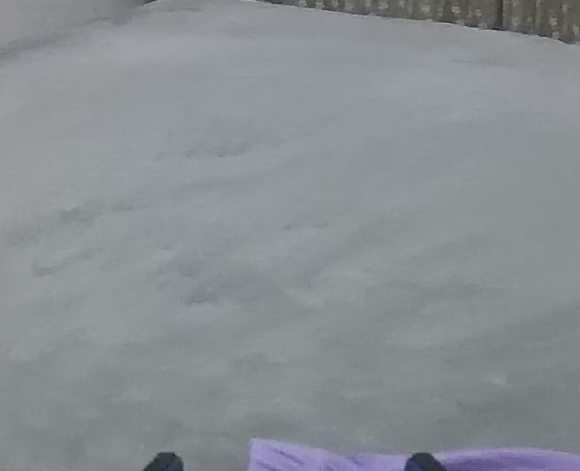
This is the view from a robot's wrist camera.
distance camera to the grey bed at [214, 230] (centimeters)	32.7
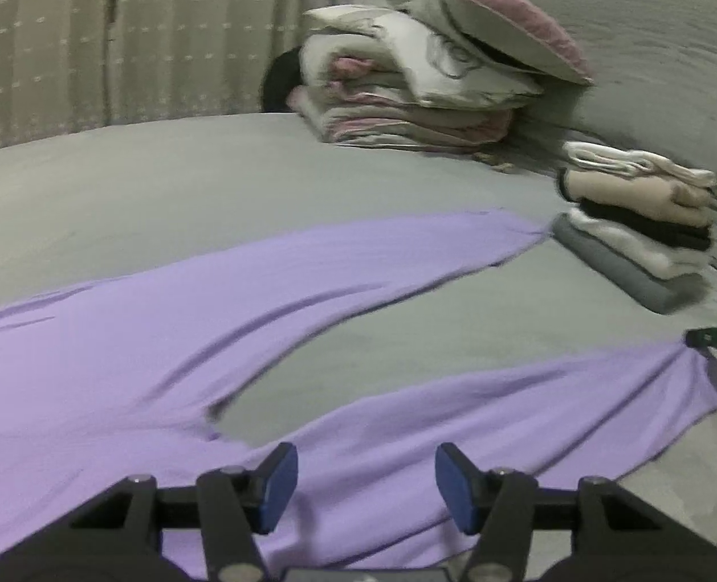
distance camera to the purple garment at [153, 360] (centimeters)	23.2
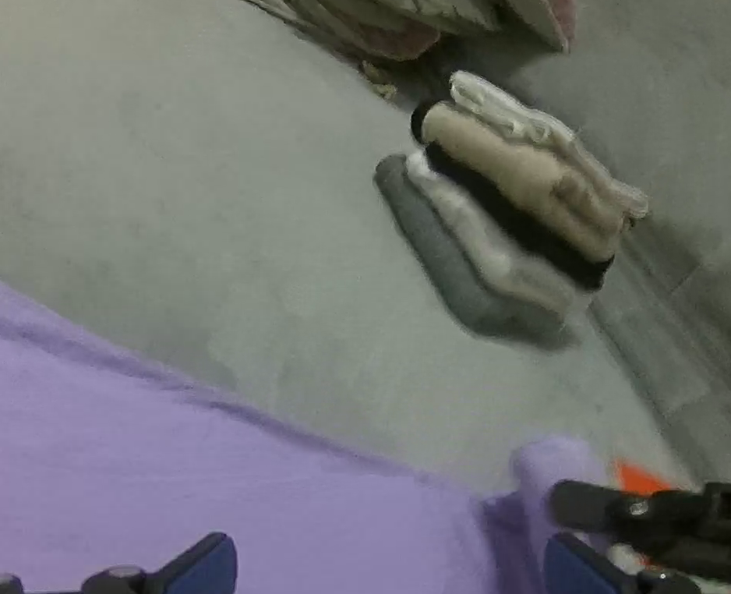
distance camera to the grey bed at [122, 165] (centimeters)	29.0
